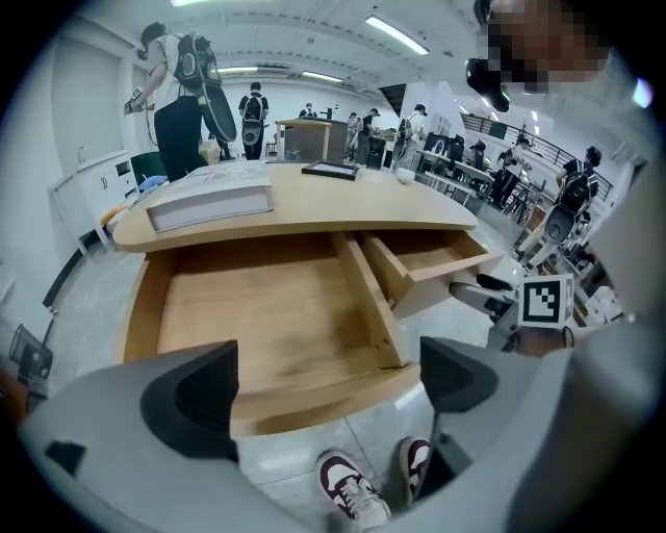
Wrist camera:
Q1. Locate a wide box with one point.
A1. (260, 307)

